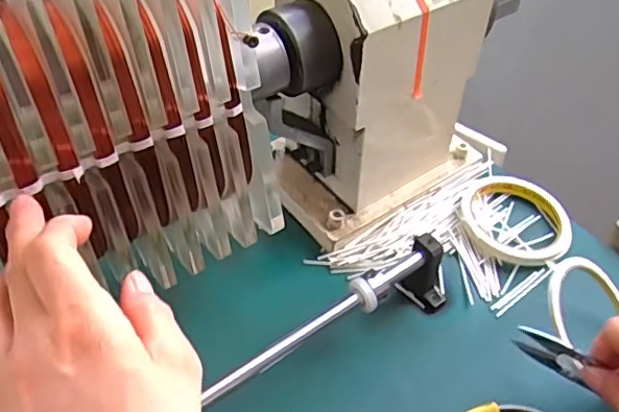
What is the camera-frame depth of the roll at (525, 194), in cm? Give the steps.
Edges: (459, 221), (570, 221)
Physical span across the line of sight ~ 9.4 cm
Apparent span = 570 - 459 = 111 px
Focal length ~ 590 px
Distance from the camera = focal length * physical span / apparent span = 590 * 9.4 / 111 = 50.0 cm
